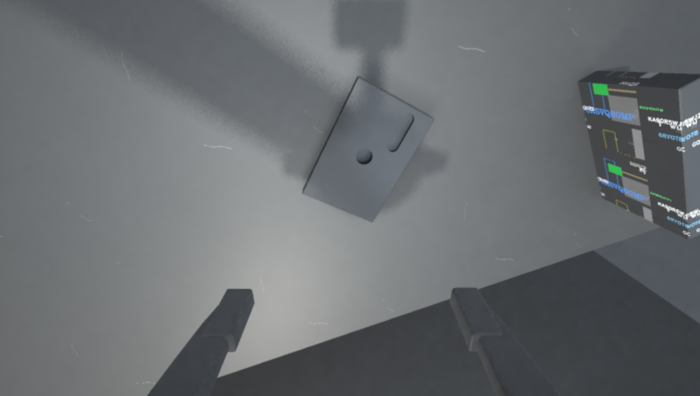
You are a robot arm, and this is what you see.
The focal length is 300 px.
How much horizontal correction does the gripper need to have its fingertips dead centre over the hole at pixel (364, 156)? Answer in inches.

1.2 inches

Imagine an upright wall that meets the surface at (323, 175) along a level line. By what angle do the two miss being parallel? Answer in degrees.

90°

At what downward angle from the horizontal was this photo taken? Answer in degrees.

65°

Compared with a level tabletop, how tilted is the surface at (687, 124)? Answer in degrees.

1°

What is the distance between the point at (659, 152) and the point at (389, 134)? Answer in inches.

8.7 inches

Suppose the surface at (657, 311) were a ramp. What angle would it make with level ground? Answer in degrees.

90°

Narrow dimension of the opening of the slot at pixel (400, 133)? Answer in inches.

0.5 inches

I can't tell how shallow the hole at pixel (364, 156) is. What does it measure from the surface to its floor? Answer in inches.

0.3 inches

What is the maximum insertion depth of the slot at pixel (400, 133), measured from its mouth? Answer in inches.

0.2 inches

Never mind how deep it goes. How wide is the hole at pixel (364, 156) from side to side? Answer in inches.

0.6 inches

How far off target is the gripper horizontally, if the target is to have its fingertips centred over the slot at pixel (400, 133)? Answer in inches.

2.7 inches

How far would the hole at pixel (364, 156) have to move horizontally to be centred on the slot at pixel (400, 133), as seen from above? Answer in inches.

1.6 inches

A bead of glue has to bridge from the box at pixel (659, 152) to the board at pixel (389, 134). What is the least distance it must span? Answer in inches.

5.7 inches

